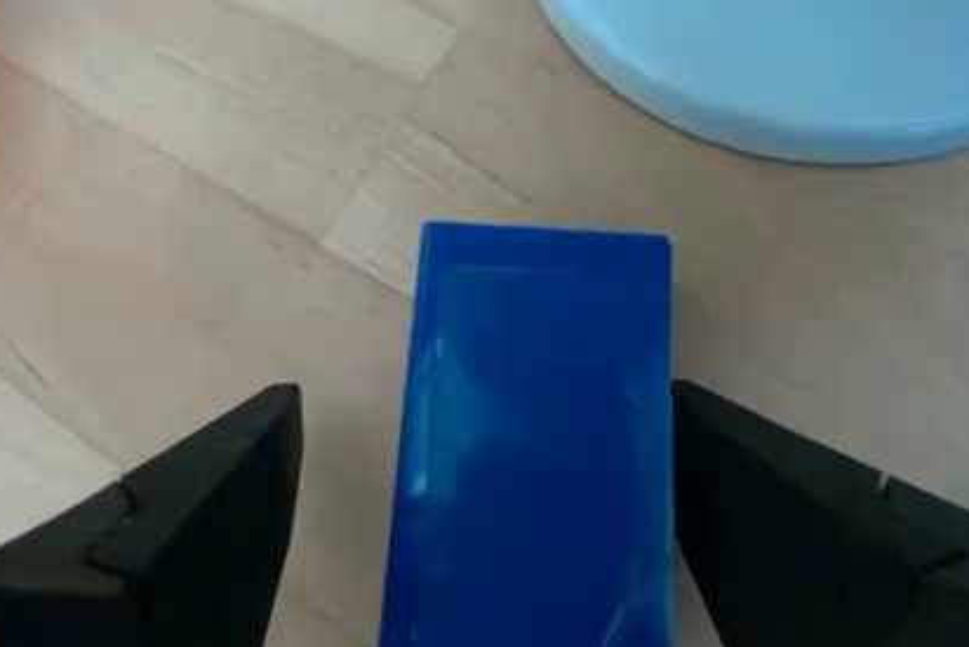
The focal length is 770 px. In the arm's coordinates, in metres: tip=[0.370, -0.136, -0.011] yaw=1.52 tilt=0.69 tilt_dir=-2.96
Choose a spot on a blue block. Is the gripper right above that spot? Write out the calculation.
Blue block: at (530, 587)
Where the gripper would land: (489, 416)
Offset right in the image ≈ 0.005 m
Offset up in the image ≈ -0.022 m
Image right, in the arm's axes = (cos(yaw), sin(yaw)) = (cos(1.52), sin(1.52)) = (0.051, 0.999)
Image up, in the arm's axes = (-sin(yaw), cos(yaw)) = (-0.999, 0.051)
Move = offset right * image right + offset up * image up = 0.005 * (0.051, 0.999) + (-0.022) * (-0.999, 0.051) = (0.022, 0.004) m
Target = tip + move = (0.370, -0.136) + (0.022, 0.004) = (0.392, -0.132) m
Distance to move = sqrt(0.022^2 + 0.004^2) = 0.022 m
Lined up (within 0.02 m)? 0.022 >= 0.02, so no
